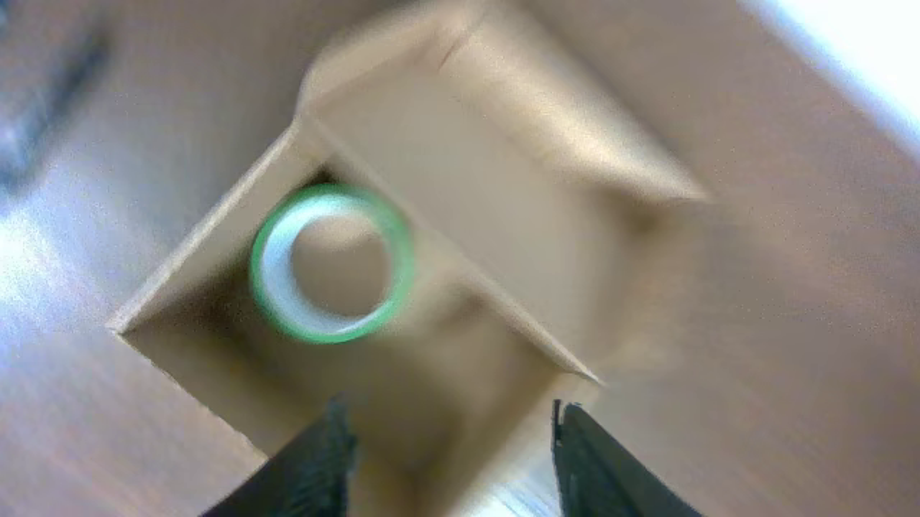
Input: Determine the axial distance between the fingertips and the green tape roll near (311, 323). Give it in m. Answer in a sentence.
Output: Measured along the approach axis, the fingertips are short of the green tape roll near (311, 323) by 0.179 metres.
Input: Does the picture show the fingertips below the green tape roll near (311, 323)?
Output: Yes.
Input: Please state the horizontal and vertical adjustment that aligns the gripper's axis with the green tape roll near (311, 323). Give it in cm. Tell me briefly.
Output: Move 9.3 centimetres left and 9.0 centimetres down.
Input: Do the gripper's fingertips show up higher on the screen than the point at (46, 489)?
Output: Yes.
